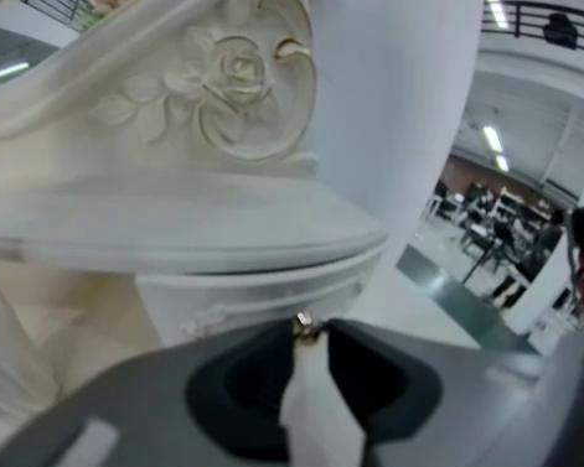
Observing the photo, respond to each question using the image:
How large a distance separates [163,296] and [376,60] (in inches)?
14.64

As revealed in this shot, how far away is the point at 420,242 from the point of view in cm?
301.0

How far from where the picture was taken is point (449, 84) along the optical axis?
0.280m

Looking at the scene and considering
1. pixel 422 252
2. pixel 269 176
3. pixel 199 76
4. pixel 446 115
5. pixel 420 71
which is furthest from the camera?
pixel 422 252

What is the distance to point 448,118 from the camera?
1.104ft

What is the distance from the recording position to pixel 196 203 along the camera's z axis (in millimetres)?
123

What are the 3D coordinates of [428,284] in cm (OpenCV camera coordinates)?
(171.6, 66.2, 198.3)

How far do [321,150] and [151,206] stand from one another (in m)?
0.227

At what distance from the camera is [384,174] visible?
1.118 ft

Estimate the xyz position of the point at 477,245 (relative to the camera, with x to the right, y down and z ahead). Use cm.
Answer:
(414.6, 31.1, 305.7)

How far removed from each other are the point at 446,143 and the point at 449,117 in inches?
2.92

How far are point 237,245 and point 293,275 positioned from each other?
3.4 centimetres

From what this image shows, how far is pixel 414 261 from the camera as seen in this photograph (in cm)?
236.8

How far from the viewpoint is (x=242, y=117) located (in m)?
0.156

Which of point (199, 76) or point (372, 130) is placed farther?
point (372, 130)

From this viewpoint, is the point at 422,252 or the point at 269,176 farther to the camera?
the point at 422,252

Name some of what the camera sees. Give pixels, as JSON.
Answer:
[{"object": "white carved wooden drawer", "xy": [243, 297]}]

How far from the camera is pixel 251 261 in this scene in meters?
0.091
